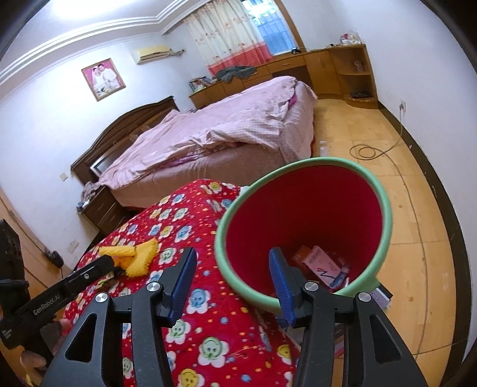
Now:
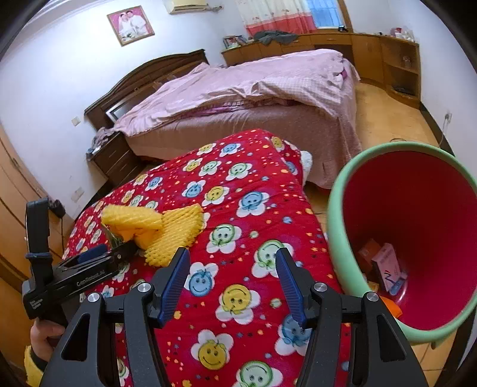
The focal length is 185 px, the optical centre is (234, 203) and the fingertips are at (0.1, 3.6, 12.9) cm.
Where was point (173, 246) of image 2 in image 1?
[140, 264]
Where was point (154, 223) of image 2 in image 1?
[130, 252]
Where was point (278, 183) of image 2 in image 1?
[198, 218]
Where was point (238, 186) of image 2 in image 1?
[178, 224]
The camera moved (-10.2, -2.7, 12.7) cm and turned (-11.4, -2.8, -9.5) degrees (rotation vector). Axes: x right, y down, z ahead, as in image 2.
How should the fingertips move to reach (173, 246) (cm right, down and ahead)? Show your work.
Same point in image 1: (140, 264)
Lens distortion: too large to triangulate
Depth ~ 18.9 cm
Right of the camera ~ -6.6 cm
Down from the camera ~ 4.6 cm
From the fingertips = (right, down, depth) - fingertips = (-6.6, 4.6, 18.9) - (0.1, 3.6, 12.9) = (-6.7, 1.0, 6.0) cm
Is that point where the fingertips would close? no
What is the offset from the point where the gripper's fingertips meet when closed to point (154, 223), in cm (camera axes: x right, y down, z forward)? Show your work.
Same point in image 1: (130, 252)
Lens distortion: too large to triangulate
Depth ~ 20.8 cm
Right of the camera ~ -9.7 cm
Down from the camera ~ 2.4 cm
From the fingertips = (right, down, depth) - fingertips = (-9.7, 2.4, 20.8) - (0.1, 3.6, 12.9) = (-9.8, -1.2, 7.9) cm
Is that point where the fingertips would close? no
